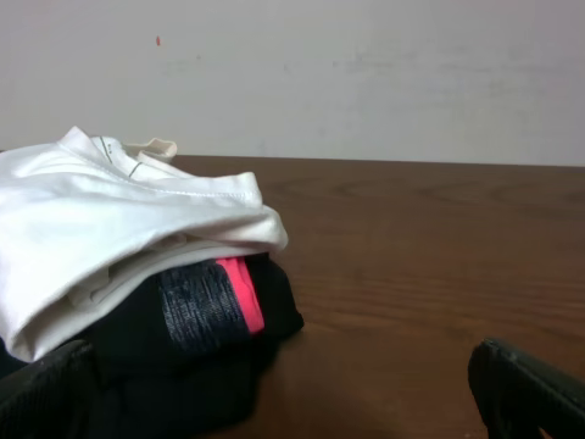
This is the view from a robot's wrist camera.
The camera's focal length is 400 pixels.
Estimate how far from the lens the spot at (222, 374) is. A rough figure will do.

Looks like 227 mm.

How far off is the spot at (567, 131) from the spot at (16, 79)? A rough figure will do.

The distance is about 820 mm.

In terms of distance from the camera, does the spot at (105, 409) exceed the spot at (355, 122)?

No.

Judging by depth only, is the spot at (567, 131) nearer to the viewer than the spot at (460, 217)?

No.

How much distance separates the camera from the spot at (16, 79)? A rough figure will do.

That's 572 mm.

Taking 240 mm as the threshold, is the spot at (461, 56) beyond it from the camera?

Yes.

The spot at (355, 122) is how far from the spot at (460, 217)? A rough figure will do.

Around 213 mm, point to point.

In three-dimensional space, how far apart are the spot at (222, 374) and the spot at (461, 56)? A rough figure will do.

518 mm or so.

